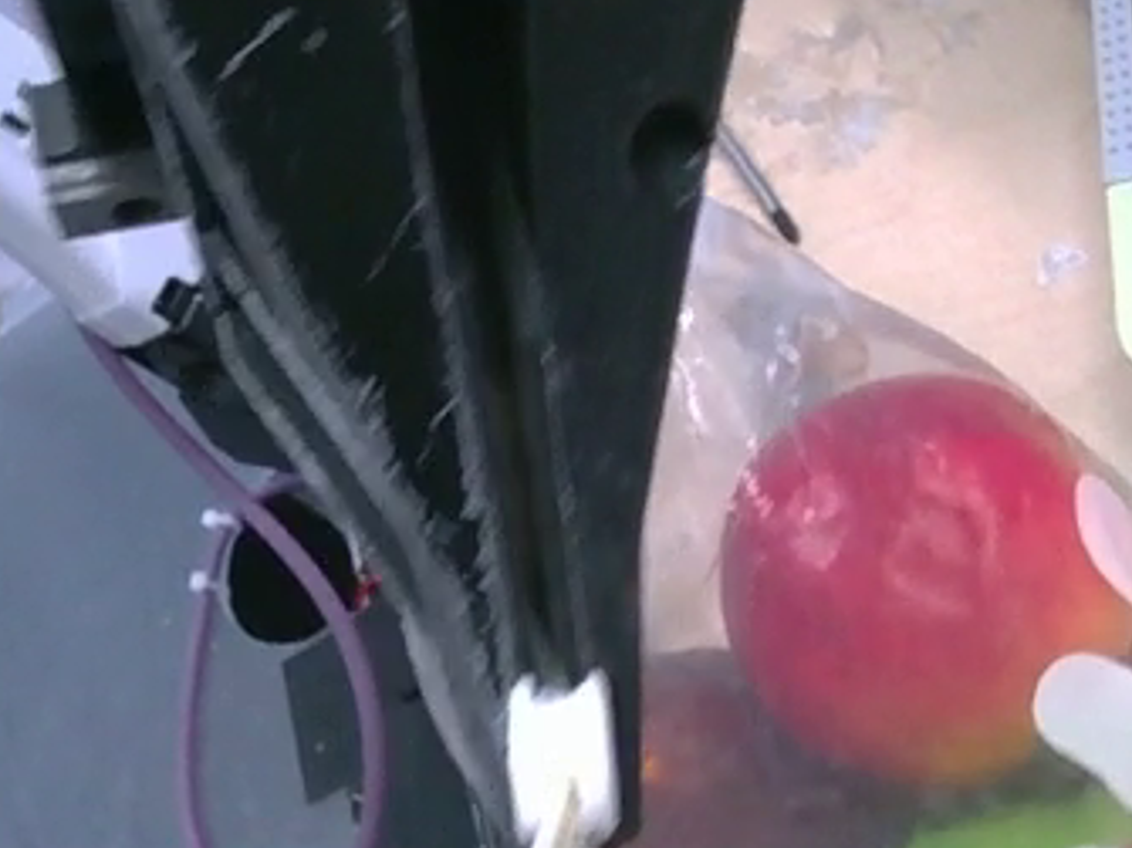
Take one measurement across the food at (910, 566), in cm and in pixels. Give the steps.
Physical size ~ 6.5 cm
Opposite edges: (845, 393), (990, 779)
Apparent size = sqrt((990 - 845)**2 + (779 - 393)**2) = 412 px
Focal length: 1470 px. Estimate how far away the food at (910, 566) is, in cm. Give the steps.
Depth = focal length * physical size / apparent size = 1470 * 6.5 / 412 = 23.2 cm
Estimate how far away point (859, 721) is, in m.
0.21
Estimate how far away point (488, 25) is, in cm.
11.7
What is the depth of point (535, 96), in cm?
11.8
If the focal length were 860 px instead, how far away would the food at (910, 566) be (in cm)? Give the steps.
Depth = focal length * physical size / apparent size = 860 * 6.5 / 412 = 13.6 cm
